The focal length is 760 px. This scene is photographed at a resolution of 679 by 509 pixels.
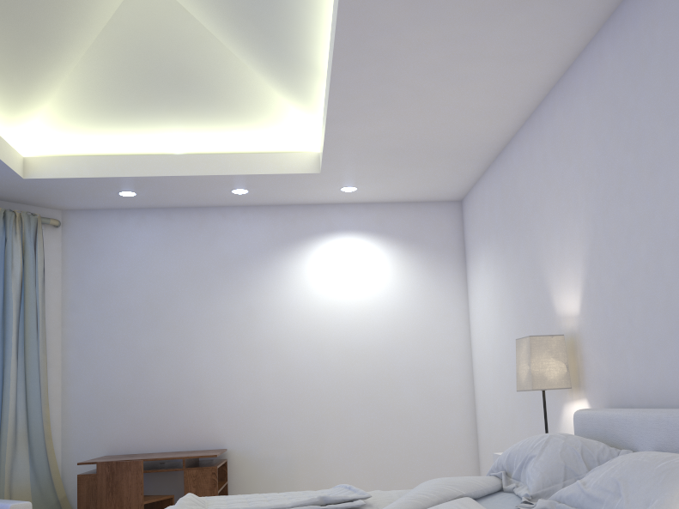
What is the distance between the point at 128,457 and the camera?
534cm

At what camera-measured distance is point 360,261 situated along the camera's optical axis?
612 cm

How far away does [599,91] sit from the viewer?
11.3 ft

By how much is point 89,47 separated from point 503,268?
297 centimetres

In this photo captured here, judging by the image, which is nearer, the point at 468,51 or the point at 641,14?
the point at 641,14

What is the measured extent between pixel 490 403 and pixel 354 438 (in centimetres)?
111

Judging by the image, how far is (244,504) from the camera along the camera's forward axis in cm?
273

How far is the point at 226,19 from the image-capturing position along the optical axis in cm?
452

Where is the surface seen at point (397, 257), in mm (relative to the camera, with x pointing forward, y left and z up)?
(6146, -473, -22)

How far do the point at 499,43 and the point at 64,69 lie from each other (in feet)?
9.19

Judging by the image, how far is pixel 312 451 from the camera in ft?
19.0

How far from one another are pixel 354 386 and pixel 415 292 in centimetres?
90

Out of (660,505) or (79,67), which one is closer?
(660,505)

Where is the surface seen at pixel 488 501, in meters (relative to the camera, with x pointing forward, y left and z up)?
(2.77, -0.56, -0.92)

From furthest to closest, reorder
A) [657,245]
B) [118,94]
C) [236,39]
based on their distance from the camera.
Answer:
[118,94] > [236,39] > [657,245]

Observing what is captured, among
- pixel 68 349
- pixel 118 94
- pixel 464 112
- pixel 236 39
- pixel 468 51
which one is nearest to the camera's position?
pixel 468 51

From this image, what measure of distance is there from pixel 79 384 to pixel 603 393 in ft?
13.1

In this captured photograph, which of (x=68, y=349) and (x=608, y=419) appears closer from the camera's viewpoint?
(x=608, y=419)

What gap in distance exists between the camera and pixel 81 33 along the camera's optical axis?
184 inches

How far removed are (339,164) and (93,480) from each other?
264 centimetres

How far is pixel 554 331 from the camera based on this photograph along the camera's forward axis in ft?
13.4

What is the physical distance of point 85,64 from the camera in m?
4.93

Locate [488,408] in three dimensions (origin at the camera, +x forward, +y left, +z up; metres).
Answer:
(5.52, -1.11, -1.14)
